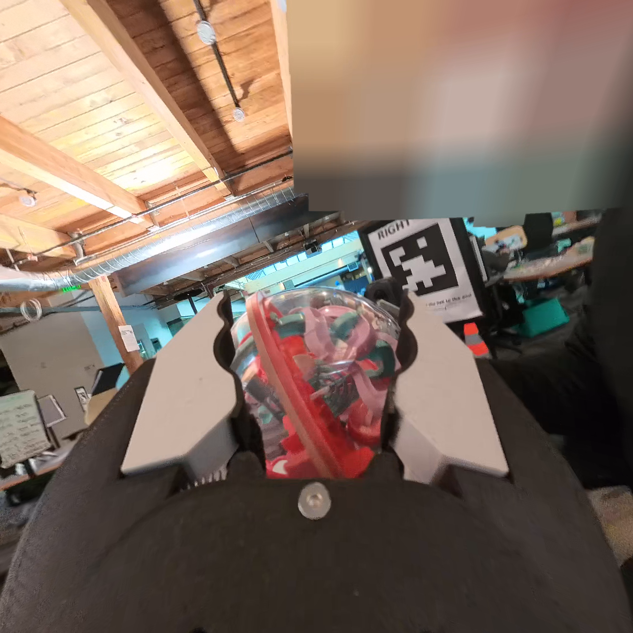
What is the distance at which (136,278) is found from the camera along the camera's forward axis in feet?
14.686

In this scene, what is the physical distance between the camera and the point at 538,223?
3203 millimetres

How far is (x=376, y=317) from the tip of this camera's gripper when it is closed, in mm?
60

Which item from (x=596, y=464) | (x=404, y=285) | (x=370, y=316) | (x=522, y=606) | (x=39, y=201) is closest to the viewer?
(x=522, y=606)

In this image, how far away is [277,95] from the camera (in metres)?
3.045

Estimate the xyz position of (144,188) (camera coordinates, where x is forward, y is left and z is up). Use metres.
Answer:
(3.686, 2.391, 1.773)

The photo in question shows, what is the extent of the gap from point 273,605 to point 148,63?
3363 mm

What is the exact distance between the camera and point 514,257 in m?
2.888

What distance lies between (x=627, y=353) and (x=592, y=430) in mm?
116

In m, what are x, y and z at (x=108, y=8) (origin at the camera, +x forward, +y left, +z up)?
(1.765, 1.379, 2.047)

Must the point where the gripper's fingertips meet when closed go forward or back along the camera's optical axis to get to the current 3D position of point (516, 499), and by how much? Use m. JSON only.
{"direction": "back", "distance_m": 0.099}

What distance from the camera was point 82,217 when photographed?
12.337 feet

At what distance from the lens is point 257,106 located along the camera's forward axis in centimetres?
308.6

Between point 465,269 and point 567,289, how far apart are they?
154.59 inches

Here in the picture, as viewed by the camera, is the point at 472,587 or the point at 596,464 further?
the point at 596,464

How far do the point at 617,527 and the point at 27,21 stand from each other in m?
3.984

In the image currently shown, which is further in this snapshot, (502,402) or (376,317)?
(376,317)

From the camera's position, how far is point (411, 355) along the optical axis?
92 mm

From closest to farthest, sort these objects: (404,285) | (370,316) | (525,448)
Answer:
(525,448) → (370,316) → (404,285)

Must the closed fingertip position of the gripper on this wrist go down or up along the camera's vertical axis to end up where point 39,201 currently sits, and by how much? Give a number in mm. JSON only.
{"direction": "up", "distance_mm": 1365}

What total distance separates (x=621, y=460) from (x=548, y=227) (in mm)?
3989

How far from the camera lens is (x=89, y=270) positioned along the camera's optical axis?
378.9cm

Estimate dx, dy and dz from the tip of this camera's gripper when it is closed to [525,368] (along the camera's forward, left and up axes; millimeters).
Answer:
(229, -300, -90)

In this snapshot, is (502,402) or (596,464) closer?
(502,402)

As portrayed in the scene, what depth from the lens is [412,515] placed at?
4.7 cm

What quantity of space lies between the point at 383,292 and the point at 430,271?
1.100ft

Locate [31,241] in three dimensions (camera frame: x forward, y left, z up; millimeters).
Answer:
(3394, 3638, 963)
